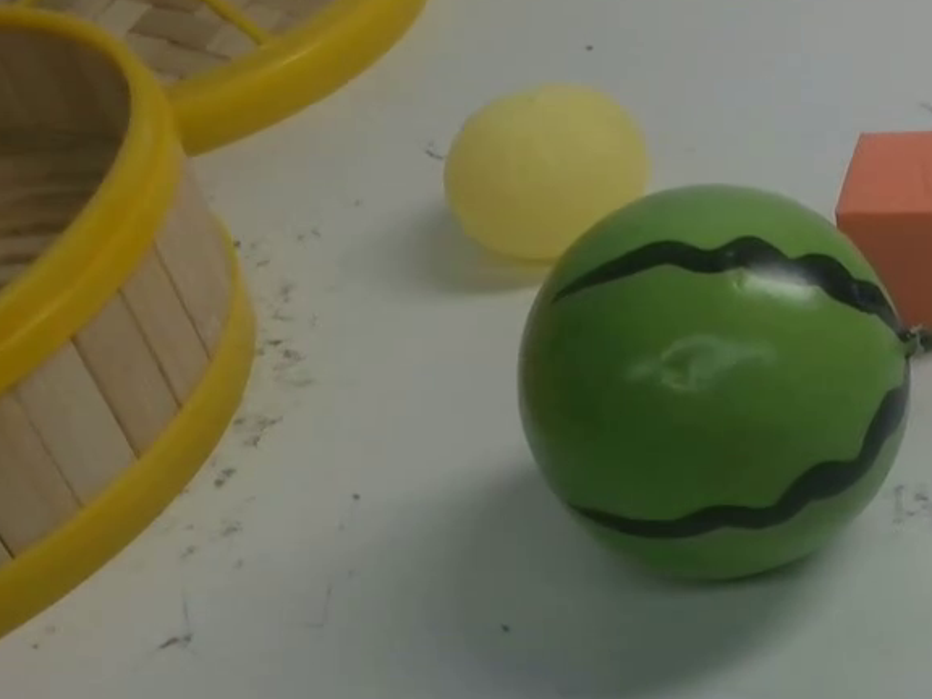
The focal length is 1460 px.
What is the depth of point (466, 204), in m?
0.389
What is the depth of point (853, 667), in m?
0.282
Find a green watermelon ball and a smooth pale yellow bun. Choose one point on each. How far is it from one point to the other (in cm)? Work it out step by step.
Green watermelon ball: pixel (712, 338), depth: about 25.5 cm
Smooth pale yellow bun: pixel (547, 164), depth: about 37.9 cm
Gap across the image: about 7.1 cm
Depth gap = 37.9 - 25.5 = 12.4 cm
Total distance = sqrt(gap across the image^2 + depth gap^2) = sqrt(7.1^2 + 12.4^2) = 14.3 cm
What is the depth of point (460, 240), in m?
0.417
